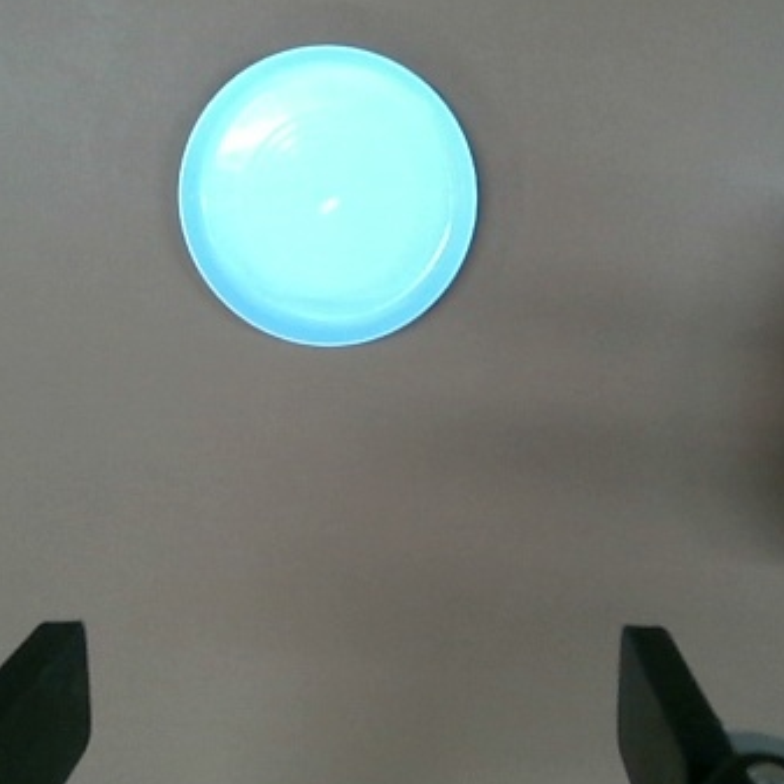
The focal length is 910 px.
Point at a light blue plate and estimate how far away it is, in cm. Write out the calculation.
Position in the image: (326, 173)
Edge pixels: (328, 47), (328, 345)
Span in the image = 345 - 47 = 298 px
Physical span ≈ 18.5 cm
Depth = focal length · physical span / span in the image = 910 · 18.5 / 298 = 56.5 cm
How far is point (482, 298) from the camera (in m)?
0.59
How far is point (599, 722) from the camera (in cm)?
64.3
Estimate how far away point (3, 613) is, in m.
0.61
